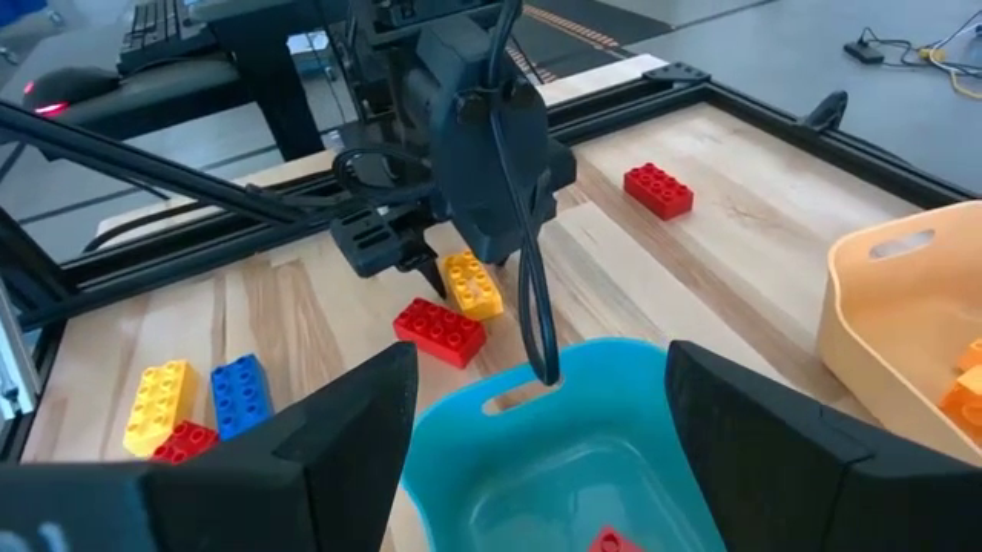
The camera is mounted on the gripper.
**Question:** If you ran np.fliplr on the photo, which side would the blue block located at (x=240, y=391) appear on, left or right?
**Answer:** right

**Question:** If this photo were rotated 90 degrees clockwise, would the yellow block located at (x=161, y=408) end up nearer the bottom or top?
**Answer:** top

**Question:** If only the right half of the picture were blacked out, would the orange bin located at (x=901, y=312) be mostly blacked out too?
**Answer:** yes

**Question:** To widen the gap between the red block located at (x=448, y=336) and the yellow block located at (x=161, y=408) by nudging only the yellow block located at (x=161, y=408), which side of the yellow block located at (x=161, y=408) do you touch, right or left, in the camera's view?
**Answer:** right

